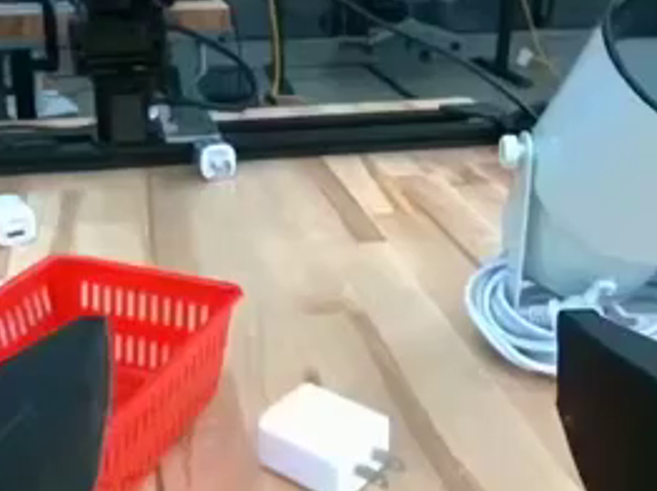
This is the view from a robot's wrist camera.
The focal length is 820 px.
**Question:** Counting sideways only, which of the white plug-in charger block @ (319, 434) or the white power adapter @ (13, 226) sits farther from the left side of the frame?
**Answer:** the white plug-in charger block

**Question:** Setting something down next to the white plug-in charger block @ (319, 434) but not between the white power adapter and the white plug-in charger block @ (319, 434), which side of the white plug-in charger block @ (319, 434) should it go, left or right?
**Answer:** right

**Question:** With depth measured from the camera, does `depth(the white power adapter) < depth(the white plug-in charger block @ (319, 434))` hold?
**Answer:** no

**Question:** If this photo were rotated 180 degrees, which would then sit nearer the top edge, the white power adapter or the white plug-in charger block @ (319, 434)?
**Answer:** the white plug-in charger block

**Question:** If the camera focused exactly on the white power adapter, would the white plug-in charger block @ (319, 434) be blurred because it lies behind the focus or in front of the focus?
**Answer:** in front of the focus

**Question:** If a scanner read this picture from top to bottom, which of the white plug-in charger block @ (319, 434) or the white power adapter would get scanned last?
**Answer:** the white plug-in charger block

